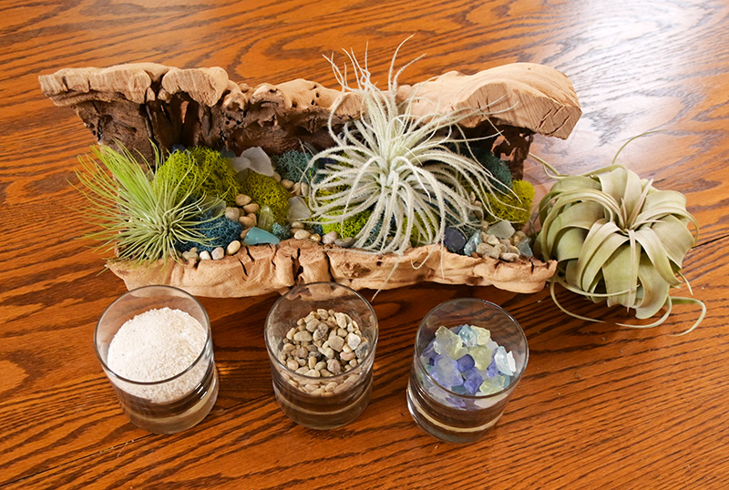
In terms of distance to the camera, between the spot at <495, 115> and the spot at <698, 201> the larger belongs to the spot at <698, 201>.
In this image, the depth of the driftwood planter is roughly 74cm.
The camera sees the glass votive cup located at <167, 392> at a depth of 66cm.
The glass votive cup located at <167, 392> lies at a distance from the spot at <591, 222> of about 33cm.
The spot at <495, 115> and the driftwood planter located at <299, 121> are 15cm apart.
In the real scene, the spot at <379, 111> and the spot at <698, 201> are separated by 30cm, point to point.
The distance between the lens and the spot at <591, 222> is 72cm.
